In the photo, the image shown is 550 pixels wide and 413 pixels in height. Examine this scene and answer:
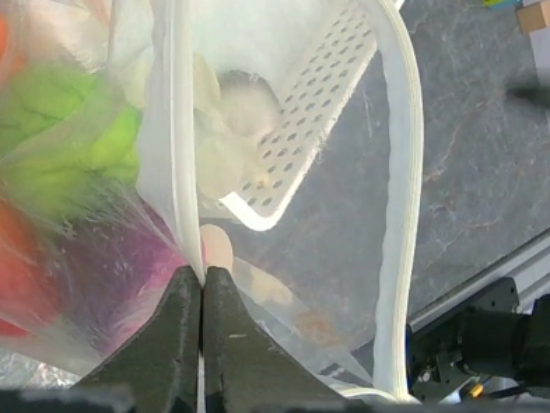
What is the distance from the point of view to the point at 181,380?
0.082m

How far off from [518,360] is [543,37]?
432 mm

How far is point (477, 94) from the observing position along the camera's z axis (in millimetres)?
686

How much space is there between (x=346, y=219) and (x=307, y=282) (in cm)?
7.1

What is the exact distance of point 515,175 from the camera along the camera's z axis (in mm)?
725

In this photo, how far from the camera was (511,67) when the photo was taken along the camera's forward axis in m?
0.737

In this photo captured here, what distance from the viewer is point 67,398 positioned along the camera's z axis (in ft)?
0.105

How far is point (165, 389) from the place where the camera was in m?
0.075

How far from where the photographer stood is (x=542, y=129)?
77.4 centimetres

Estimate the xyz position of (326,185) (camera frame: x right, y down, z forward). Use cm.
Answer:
(4.2, -1.8, 52.3)

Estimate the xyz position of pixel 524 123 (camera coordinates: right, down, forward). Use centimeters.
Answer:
(29.0, -9.7, 74.5)

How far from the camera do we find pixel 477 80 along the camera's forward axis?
68.8 centimetres

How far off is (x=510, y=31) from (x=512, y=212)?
21.3cm

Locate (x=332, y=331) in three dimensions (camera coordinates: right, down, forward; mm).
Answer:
(46, 104, 516)

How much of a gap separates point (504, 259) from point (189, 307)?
2.124 feet

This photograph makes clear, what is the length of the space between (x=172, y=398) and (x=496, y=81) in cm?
70.9

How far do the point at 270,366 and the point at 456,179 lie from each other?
596mm

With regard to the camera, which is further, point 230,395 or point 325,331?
point 325,331

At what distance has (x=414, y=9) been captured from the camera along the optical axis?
2.040 ft
